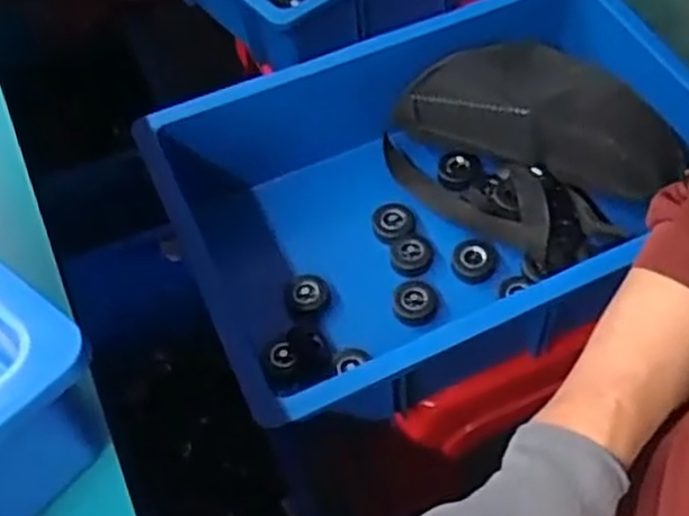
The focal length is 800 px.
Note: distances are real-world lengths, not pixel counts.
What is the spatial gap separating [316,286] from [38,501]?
1.168 feet

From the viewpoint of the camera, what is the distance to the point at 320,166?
0.777 m

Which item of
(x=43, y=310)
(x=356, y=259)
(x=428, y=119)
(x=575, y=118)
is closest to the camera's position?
(x=43, y=310)

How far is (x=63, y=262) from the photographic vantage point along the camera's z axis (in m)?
0.949

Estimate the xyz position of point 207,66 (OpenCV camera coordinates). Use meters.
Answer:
(-0.217, -0.308, 1.336)

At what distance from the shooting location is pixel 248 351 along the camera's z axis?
0.526 m

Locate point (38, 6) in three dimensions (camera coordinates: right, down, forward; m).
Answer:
(-0.403, -0.334, 1.124)

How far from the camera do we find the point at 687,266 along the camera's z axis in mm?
413

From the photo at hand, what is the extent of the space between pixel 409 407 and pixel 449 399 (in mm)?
34

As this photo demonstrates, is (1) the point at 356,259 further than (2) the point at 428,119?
Yes

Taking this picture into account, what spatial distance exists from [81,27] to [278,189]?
574 mm

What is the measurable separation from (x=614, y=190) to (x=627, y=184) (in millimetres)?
12

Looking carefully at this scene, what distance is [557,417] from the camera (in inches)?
14.56

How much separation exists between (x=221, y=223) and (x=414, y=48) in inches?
9.50

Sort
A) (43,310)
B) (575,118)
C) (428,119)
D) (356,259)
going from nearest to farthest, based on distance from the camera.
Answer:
(43,310)
(575,118)
(428,119)
(356,259)

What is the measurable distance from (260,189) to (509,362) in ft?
0.949

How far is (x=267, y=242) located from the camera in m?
0.805

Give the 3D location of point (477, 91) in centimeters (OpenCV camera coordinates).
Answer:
(11.6, -14.2, 68.1)

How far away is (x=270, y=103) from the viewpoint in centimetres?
69.8

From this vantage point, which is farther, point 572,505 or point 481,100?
point 481,100

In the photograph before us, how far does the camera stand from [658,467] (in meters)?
0.360

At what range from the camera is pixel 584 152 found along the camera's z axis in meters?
0.654

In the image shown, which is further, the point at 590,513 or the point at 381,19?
the point at 381,19
